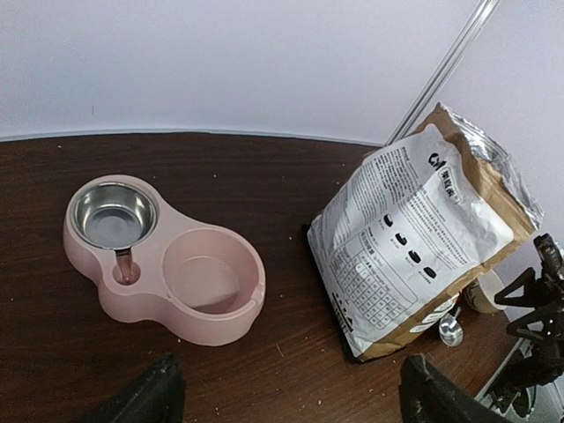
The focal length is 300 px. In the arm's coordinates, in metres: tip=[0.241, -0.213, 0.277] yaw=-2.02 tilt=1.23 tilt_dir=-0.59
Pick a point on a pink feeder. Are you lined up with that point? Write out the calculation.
Pink feeder: pixel (181, 272)
Going straight down, the gripper lands at: (201, 420)
Error right in the image ≈ -0.057 m
Error up in the image ≈ 0.182 m
Image right, in the arm's axes = (cos(yaw), sin(yaw)) = (cos(-2.02), sin(-2.02)) = (-0.434, -0.901)
Image up, in the arm's axes = (-sin(yaw), cos(yaw)) = (0.901, -0.434)
Move = error right × image right + error up × image up = -0.057 × (-0.434, -0.901) + 0.182 × (0.901, -0.434) = (0.189, -0.028) m
Target = tip + move = (0.241, -0.213) + (0.189, -0.028) = (0.430, -0.241) m
Distance to move = √(0.189² + (-0.028)²) = 0.191 m
Lined up (within 0.02 m)? 0.191 ≥ 0.02, so no
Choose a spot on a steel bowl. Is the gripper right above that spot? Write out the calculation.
Steel bowl: pixel (112, 213)
Going straight down, the gripper lands at: (201, 420)
Error right in the image ≈ -0.180 m
Error up in the image ≈ 0.237 m
Image right, in the arm's axes = (cos(yaw), sin(yaw)) = (cos(-2.02), sin(-2.02)) = (-0.434, -0.901)
Image up, in the arm's axes = (-sin(yaw), cos(yaw)) = (0.901, -0.434)
Move = error right × image right + error up × image up = -0.180 × (-0.434, -0.901) + 0.237 × (0.901, -0.434) = (0.292, 0.059) m
Target = tip + move = (0.241, -0.213) + (0.292, 0.059) = (0.533, -0.154) m
Distance to move = √(0.292² + 0.059²) = 0.298 m
Lined up (within 0.02 m)? 0.298 ≥ 0.02, so no
